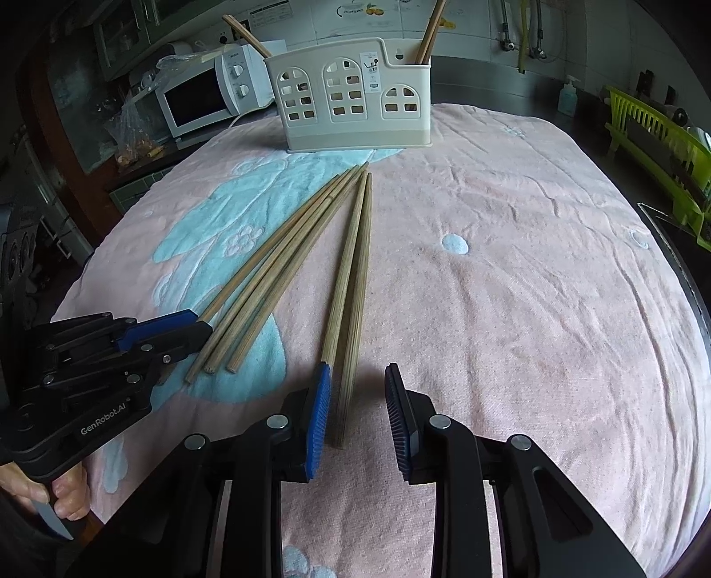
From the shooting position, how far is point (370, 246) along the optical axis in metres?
0.189

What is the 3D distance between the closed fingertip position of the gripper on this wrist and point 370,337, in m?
0.026

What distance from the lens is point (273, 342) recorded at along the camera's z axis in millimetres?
153

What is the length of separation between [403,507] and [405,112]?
1.146 ft

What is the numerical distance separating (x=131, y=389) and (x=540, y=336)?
0.678 feet

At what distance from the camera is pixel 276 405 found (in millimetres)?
130

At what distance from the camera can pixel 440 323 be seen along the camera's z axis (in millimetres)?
146

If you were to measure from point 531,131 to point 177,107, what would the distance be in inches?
42.46

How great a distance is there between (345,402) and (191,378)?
3.82 inches

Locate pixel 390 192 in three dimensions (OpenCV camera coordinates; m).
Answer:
(0.032, -0.097, 0.228)

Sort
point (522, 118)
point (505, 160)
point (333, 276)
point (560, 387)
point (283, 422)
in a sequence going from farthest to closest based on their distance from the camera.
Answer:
point (522, 118), point (505, 160), point (333, 276), point (560, 387), point (283, 422)

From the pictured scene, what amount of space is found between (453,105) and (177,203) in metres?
0.521

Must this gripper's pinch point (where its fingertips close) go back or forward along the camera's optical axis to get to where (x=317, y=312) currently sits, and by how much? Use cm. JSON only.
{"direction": "forward", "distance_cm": 3.2}

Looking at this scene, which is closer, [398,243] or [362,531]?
[362,531]

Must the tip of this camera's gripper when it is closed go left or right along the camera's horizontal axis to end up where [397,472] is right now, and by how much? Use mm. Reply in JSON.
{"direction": "right", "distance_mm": 18}

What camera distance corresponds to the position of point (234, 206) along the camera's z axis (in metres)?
0.257

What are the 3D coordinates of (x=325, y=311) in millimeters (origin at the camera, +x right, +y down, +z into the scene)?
(-17, 5, 161)

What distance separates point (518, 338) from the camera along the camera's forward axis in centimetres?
13.2

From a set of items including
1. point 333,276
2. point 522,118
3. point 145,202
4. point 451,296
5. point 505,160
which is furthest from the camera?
point 522,118

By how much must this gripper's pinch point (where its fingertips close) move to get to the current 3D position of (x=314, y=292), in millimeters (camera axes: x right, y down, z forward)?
(-26, -43, 42)

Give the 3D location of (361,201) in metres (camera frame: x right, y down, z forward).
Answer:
(0.005, -0.084, 0.217)

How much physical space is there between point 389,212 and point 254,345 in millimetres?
142

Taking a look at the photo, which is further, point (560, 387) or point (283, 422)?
point (560, 387)

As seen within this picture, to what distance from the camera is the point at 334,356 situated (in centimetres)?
14.1

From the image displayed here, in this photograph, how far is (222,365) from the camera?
0.482ft

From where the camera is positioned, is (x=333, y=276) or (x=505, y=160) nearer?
(x=333, y=276)

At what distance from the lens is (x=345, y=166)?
0.883 ft
